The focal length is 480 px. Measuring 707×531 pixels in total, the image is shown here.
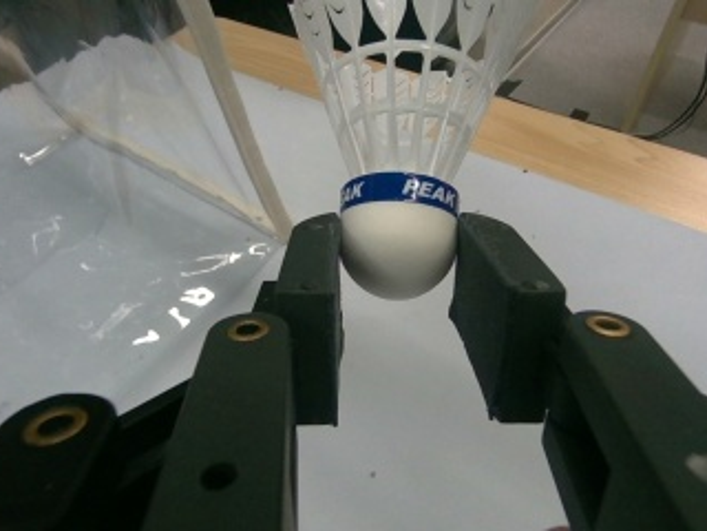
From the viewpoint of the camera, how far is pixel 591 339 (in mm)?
70

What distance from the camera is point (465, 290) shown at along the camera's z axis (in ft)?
0.324

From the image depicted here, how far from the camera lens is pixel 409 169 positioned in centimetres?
10.3

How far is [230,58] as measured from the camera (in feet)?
1.479

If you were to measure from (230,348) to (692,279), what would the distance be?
10.08 inches

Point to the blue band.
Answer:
(398, 193)

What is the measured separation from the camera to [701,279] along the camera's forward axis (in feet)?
0.785

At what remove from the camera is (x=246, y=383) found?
0.203 ft

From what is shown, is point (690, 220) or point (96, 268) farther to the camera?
point (690, 220)

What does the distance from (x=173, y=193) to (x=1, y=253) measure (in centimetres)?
10.2

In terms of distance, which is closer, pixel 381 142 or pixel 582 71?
pixel 381 142

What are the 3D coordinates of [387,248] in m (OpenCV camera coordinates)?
(0.007, -0.003, 0.100)

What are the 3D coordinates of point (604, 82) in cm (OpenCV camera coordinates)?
(84.8, -61.7, 159.5)

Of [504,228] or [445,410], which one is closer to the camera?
[504,228]

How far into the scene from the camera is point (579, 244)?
259mm

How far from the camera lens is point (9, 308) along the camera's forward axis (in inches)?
10.06

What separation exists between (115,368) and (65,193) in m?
0.144

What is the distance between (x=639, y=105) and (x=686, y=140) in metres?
0.183
